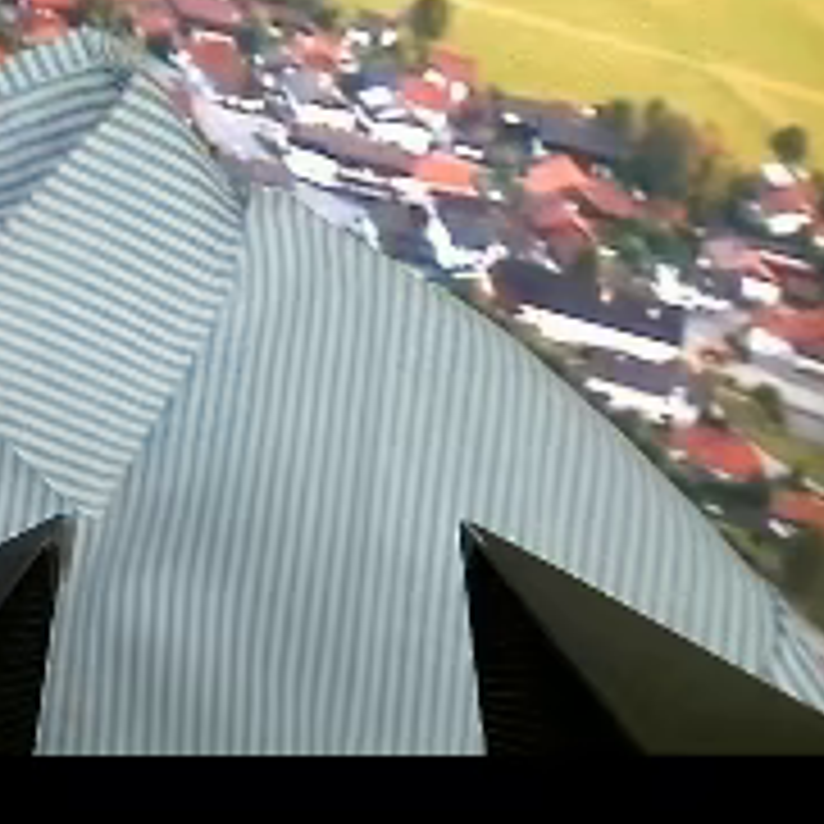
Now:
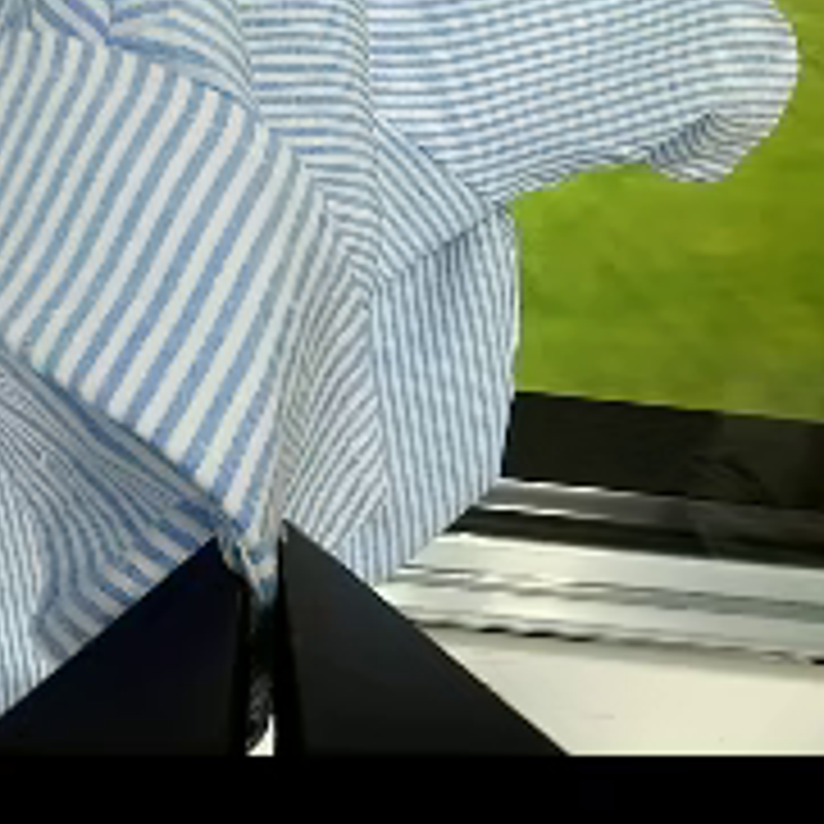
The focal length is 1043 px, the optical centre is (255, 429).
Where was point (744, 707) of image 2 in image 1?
out of view
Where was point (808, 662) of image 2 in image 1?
out of view
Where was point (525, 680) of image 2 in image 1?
out of view
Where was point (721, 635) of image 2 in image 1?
out of view
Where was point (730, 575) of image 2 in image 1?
out of view
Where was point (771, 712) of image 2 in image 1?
out of view
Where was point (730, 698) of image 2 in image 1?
out of view
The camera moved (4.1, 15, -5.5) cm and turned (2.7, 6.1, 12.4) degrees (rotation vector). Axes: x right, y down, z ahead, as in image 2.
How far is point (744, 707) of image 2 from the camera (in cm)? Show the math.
Match in image 1: out of view, so can't triangulate
Depth by eye ≈ 41.9 cm
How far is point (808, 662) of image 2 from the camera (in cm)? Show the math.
Match in image 1: out of view, so can't triangulate
Depth by eye ≈ 41.7 cm
